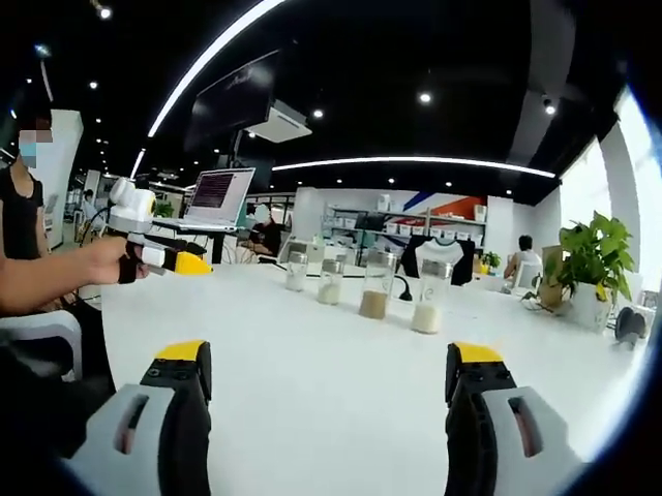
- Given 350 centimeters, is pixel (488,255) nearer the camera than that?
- Yes
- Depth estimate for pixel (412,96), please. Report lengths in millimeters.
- 2294 millimeters
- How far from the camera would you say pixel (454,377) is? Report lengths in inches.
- 3.1 inches
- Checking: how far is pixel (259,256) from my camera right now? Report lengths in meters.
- 2.421 meters
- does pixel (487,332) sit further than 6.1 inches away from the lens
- Yes
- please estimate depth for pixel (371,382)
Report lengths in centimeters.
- 17.8 centimeters
